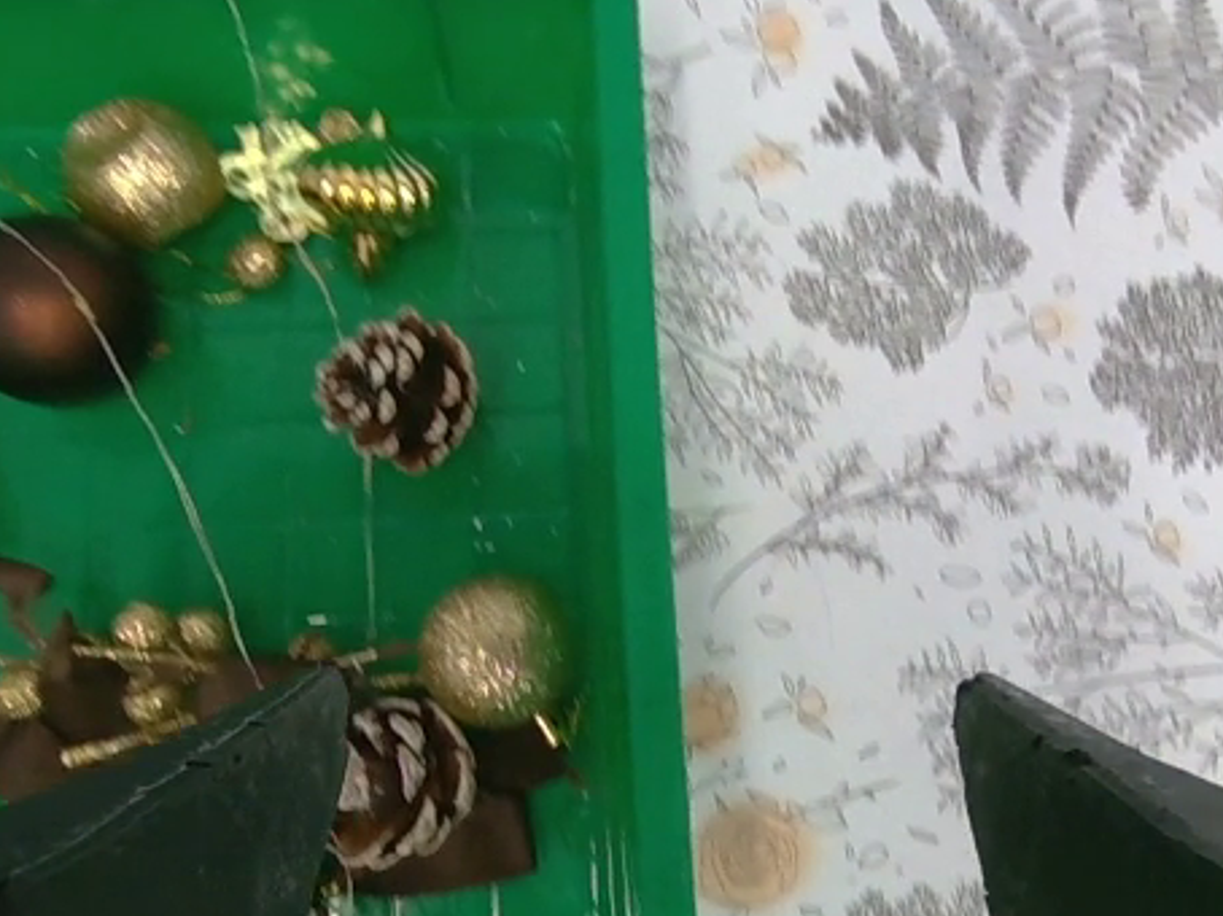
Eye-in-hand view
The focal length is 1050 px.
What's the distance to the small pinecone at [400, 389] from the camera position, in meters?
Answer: 0.255 meters
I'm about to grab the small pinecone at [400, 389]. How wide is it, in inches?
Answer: 1.4 inches
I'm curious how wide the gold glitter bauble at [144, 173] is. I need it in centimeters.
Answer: 3.7 centimeters
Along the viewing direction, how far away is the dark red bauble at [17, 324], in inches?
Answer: 9.6 inches
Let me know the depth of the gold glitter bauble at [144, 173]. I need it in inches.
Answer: 10.4 inches
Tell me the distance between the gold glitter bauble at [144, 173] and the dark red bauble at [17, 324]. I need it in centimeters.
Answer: 5.1 centimeters
